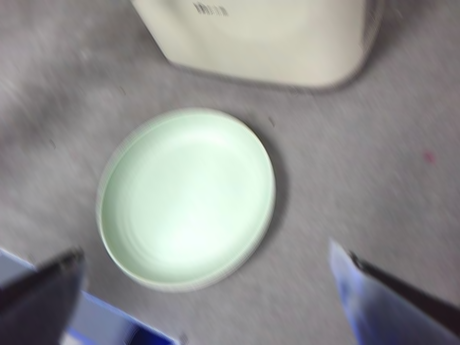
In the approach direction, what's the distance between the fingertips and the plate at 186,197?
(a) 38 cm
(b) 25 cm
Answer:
(b)
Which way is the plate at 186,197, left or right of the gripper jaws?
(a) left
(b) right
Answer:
(a)
